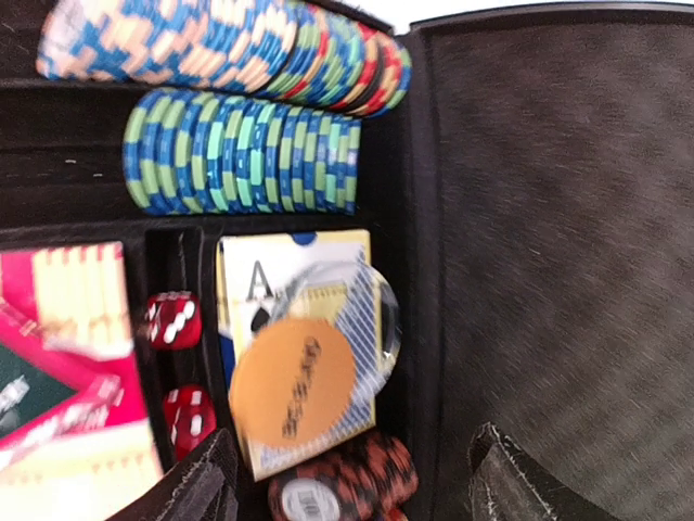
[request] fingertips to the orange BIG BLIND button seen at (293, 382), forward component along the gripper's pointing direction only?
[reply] 3.0 cm
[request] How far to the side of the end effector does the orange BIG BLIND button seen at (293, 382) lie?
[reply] Left by 2.0 cm
